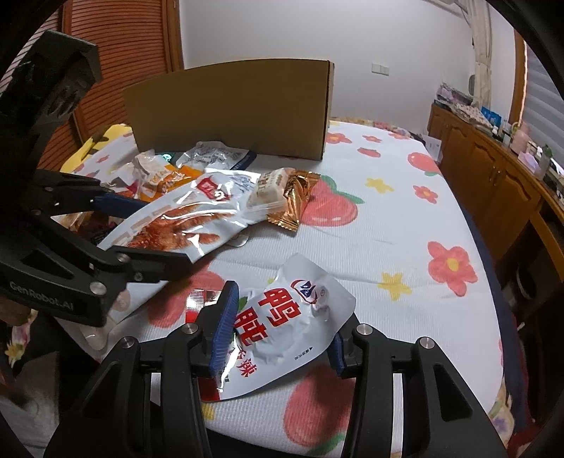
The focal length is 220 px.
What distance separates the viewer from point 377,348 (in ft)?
0.20

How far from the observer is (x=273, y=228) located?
0.549 ft

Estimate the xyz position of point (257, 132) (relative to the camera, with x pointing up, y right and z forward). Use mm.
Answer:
(120, -23, 240)

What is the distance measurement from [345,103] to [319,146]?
6.452 feet

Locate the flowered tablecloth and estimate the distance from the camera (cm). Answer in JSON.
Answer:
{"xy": [405, 211], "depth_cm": 18.2}

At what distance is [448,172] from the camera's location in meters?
1.31

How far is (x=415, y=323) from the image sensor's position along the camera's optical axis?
0.347 ft

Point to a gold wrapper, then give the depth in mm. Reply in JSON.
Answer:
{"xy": [296, 197], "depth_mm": 171}

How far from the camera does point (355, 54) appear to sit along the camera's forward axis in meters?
1.34

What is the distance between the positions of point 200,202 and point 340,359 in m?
0.14

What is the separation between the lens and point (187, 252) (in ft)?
0.44

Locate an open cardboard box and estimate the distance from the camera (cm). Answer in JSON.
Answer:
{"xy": [229, 106], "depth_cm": 21.9}

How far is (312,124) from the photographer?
0.708ft

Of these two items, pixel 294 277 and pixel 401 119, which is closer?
pixel 294 277

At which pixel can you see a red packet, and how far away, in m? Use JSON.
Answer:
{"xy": [201, 299], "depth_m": 0.122}

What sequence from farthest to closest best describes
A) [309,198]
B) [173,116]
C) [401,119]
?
[401,119]
[173,116]
[309,198]

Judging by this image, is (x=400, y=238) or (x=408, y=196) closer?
(x=400, y=238)

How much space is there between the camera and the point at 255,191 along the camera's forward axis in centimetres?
16.2

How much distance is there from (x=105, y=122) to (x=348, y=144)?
3.259ft

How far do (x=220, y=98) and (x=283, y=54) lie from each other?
194.9 centimetres

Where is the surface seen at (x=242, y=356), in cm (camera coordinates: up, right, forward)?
(-5.6, -1.5, 8.6)
